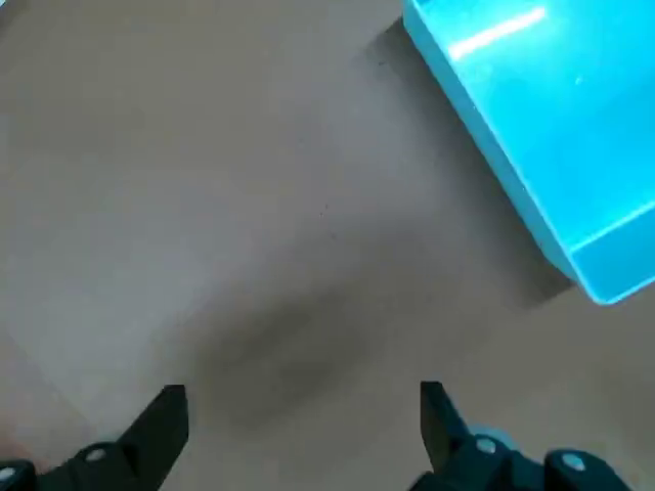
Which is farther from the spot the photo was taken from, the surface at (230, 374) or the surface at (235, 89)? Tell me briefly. the surface at (230, 374)
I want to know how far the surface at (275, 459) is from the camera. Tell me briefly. It's 20.0 inches away.
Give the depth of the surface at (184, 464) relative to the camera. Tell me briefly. It's about 20.7 inches away.
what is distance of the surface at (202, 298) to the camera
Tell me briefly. Its depth is about 18.7 inches.
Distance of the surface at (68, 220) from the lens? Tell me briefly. The surface at (68, 220) sits about 18.7 inches away.
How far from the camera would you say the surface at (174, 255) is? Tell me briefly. Maybe 18.4 inches.
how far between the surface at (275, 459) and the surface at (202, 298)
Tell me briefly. About 9.1 inches apart.
